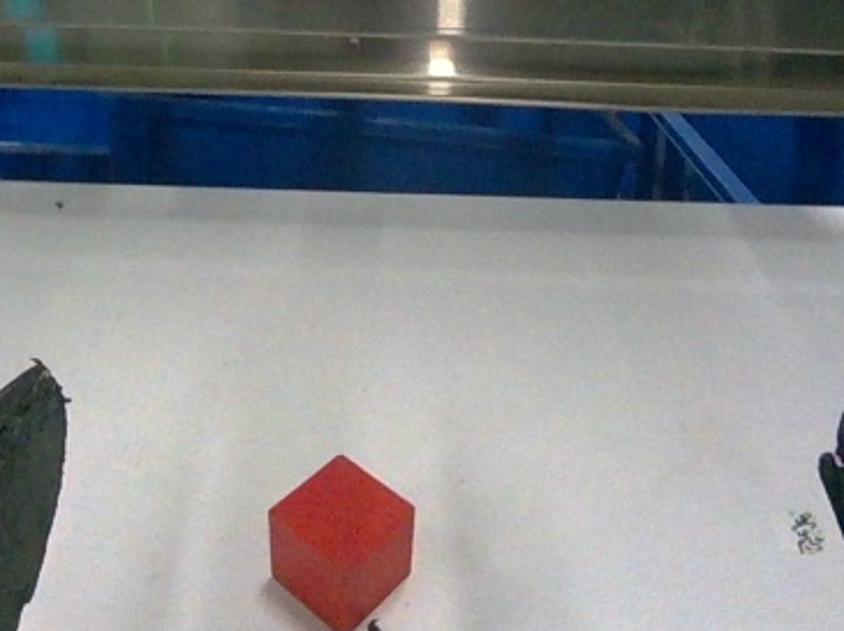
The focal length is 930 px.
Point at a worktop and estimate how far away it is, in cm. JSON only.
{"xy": [576, 317], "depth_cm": 44.8}
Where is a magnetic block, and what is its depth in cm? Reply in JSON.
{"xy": [341, 544], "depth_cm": 29.1}
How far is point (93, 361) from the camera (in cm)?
41.3
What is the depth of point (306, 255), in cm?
48.6
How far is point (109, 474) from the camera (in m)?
0.357
